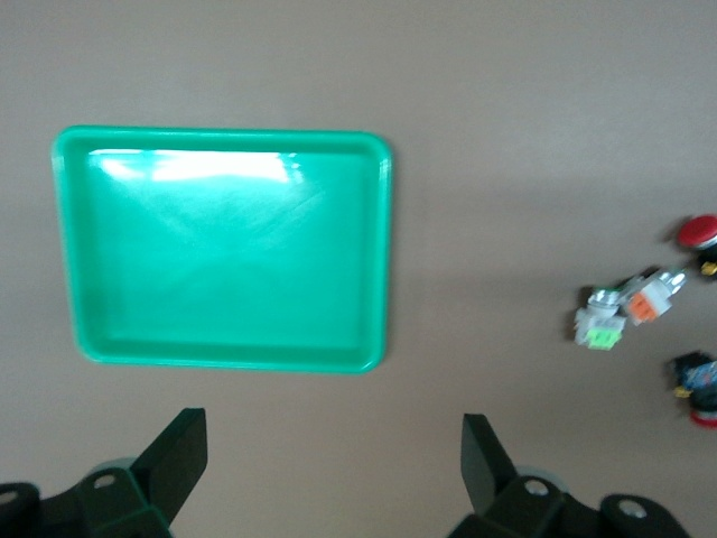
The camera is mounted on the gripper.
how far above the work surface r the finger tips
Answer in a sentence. I'd estimate 12.5 in.
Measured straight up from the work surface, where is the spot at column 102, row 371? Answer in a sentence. It's 0.0 in up.
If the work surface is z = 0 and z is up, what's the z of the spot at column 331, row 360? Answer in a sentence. Its height is 0.7 in.
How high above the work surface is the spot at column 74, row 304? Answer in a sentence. Its height is 0.8 in.
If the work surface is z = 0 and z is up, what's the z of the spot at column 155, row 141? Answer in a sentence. It's 0.7 in up.
